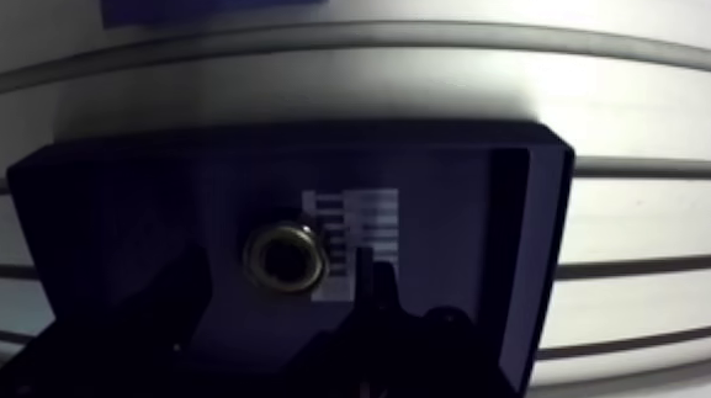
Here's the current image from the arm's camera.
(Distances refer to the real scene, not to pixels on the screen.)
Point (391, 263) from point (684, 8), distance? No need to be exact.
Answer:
about 16 cm
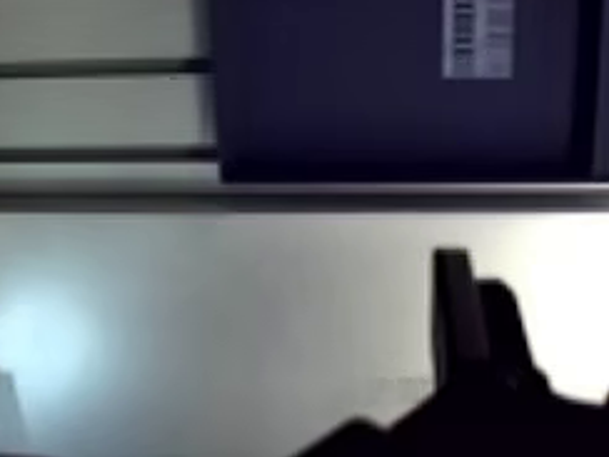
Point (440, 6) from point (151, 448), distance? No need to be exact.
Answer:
about 33 cm
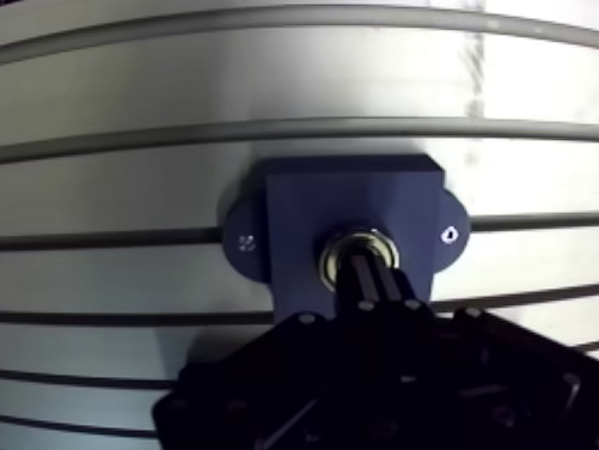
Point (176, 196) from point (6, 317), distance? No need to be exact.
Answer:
about 15 cm
